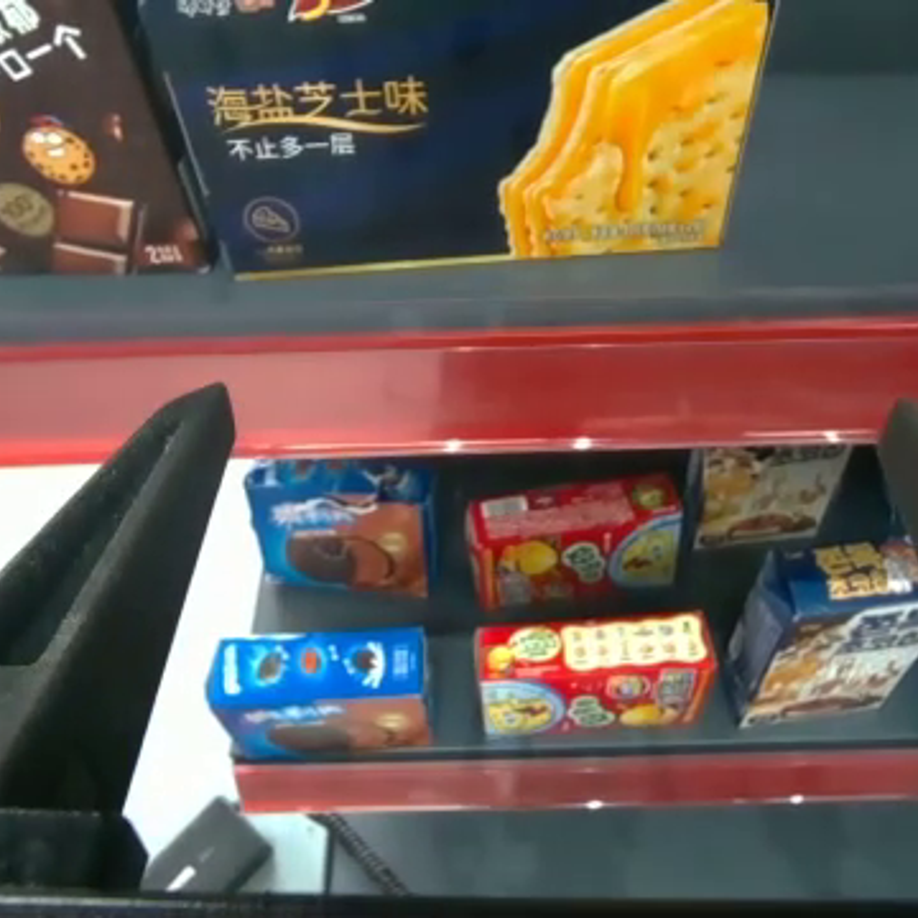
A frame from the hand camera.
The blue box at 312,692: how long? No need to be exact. about 0.12 m
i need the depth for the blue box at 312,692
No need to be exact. about 0.47 m
